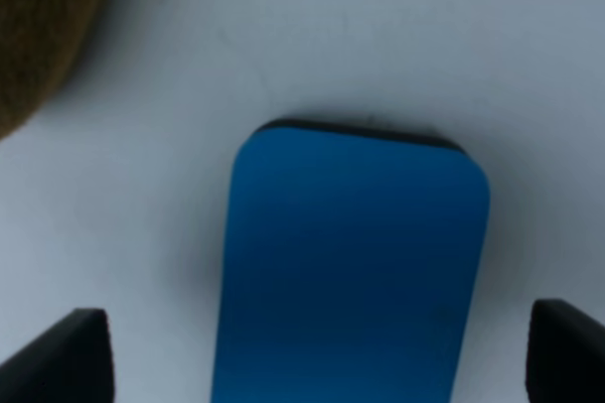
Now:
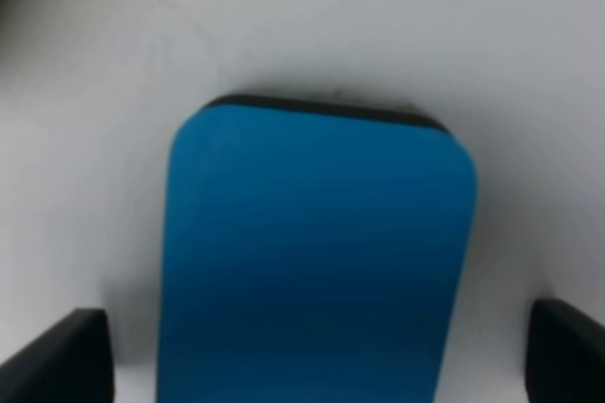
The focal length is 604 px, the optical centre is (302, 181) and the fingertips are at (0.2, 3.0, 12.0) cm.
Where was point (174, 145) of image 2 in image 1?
[236, 162]
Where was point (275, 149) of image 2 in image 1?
[319, 165]
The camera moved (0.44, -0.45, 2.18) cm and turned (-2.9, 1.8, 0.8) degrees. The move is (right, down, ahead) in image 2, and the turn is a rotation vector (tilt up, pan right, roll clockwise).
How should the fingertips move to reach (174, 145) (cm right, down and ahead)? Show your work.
Same point in image 1: (236, 162)
Lens distortion: small
With the camera's turn undone = (236, 162) rotated by (2.9, -1.8, -0.8) degrees = (216, 132)
Disparity in x = 216 − 174 = 42 px
Pixels from centre = 216 − 302 = -86 px
Depth = (focal length × move right − pixels from centre × move ahead) ÷ disparity = (604 × 0.44 − (-86) × 2.18) ÷ 42 = (265.76 − (-187.48)) ÷ 42 = 453.24 ÷ 42 = 10.8 cm
Right of the camera = (x − centre x) × depth ÷ focal length = (174 − 302) × 10.8 ÷ 604 = -2.3 cm
Down from the camera = (y − centre y) × depth ÷ focal length = (145 − 181) × 10.8 ÷ 604 = -0.6 cm
From the fingertips = (right, down, depth) − fingertips = (-2.3, -0.6, 10.8) − (0.2, 3.0, 12.0) = (-2.5, -3.6, -1.2) cm
Between the fingers? no
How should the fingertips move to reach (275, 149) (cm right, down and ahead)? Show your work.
Same point in image 1: (319, 165)
Lens distortion: small
With the camera's turn undone = (319, 165) rotated by (2.9, -1.8, -0.8) degrees = (300, 134)
Disparity in x = 300 − 275 = 25 px
Pixels from centre = 300 − 302 = -2 px
Depth = (focal length × move right − pixels from centre × move ahead) ÷ disparity = (604 × 0.44 − (-2) × 2.18) ÷ 25 = (265.76 − (-4.36)) ÷ 25 = 270.12 ÷ 25 = 10.8 cm
Right of the camera = (x − centre x) × depth ÷ focal length = (275 − 302) × 10.8 ÷ 604 = -0.5 cm
Down from the camera = (y − centre y) × depth ÷ focal length = (149 − 181) × 10.8 ÷ 604 = -0.6 cm
From the fingertips = (right, down, depth) − fingertips = (-0.5, -0.6, 10.8) − (0.2, 3.0, 12.0) = (-0.7, -3.6, -1.2) cm
Between the fingers? no
